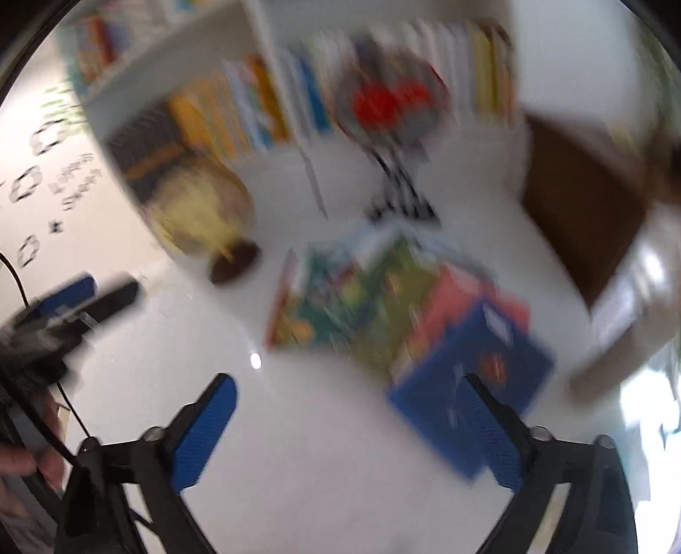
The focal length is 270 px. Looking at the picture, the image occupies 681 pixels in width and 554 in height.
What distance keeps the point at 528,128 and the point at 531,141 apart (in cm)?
3.1

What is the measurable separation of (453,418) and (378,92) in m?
0.498

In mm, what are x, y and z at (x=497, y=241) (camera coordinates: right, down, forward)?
(314, -77, 471)

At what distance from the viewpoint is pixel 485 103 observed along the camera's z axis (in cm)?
45.8

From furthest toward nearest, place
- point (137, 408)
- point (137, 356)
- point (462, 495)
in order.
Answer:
point (137, 356) > point (137, 408) > point (462, 495)

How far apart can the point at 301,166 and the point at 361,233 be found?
20.3cm

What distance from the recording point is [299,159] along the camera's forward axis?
53.7 centimetres

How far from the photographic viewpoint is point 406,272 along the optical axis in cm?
41.1

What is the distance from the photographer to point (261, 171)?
1.809 ft

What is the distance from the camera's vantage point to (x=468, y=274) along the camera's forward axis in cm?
40.6

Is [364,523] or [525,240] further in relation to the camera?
[525,240]

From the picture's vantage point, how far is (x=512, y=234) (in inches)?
18.74

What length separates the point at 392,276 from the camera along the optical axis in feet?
1.337

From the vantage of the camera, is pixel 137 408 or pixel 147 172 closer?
pixel 137 408

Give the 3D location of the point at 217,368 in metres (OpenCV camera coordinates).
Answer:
(-0.217, 0.155, 0.417)

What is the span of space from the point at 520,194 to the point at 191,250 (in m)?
0.762

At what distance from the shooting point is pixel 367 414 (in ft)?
1.064

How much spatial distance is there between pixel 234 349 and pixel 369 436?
0.899ft

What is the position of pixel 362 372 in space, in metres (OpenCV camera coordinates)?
(0.032, 0.136, 0.366)

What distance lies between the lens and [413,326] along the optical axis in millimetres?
357

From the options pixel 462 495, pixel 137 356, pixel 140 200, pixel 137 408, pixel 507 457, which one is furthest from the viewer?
pixel 140 200

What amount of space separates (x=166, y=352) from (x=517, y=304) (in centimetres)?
67.1

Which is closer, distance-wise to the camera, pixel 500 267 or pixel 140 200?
pixel 500 267
